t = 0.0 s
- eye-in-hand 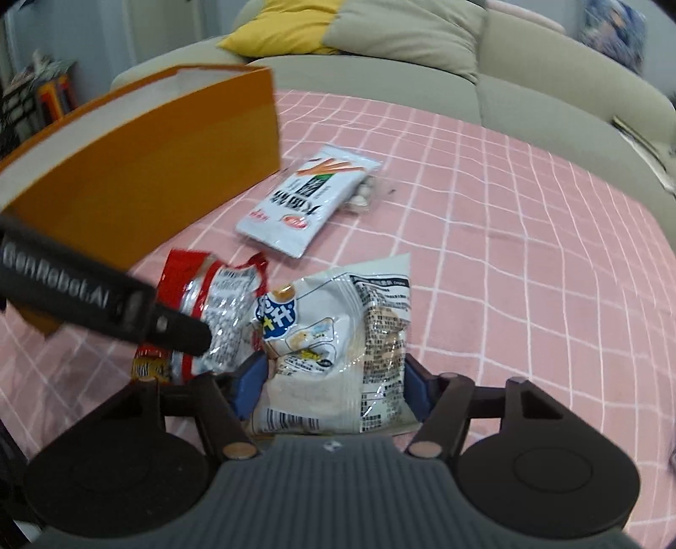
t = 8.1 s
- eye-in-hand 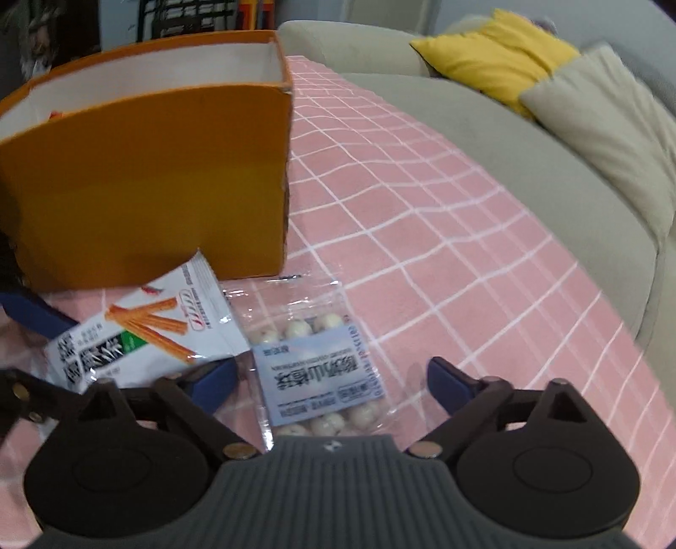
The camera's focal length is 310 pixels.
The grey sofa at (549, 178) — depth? 35.8 centimetres.
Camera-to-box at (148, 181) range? 11.6 centimetres.
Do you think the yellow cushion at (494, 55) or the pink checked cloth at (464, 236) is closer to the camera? The pink checked cloth.
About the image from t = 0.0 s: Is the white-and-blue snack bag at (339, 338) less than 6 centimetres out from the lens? Nope.
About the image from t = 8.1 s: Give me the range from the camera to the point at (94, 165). 10.0 centimetres.
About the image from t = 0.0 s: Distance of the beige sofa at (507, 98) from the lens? 58.8 centimetres.
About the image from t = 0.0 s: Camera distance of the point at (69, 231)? 16.9 centimetres.
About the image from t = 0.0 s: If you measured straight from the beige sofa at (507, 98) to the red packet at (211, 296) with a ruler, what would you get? 79.5 centimetres.
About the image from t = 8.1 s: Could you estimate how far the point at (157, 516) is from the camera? 3.5 centimetres.
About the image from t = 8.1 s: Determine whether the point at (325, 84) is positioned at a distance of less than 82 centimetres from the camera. Yep.
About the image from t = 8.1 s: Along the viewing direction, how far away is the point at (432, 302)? 19.2 centimetres.
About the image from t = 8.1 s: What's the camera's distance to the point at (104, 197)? 11.4 centimetres.
